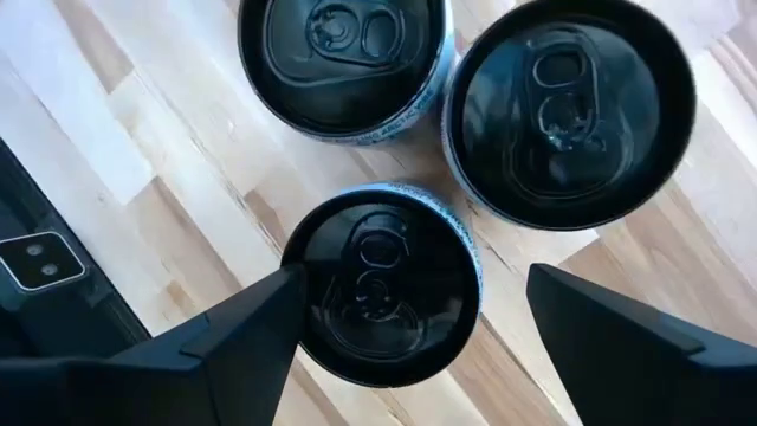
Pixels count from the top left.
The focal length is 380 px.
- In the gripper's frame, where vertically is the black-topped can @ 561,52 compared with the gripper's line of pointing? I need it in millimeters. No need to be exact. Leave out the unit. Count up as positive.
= 59
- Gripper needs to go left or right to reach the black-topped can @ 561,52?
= right
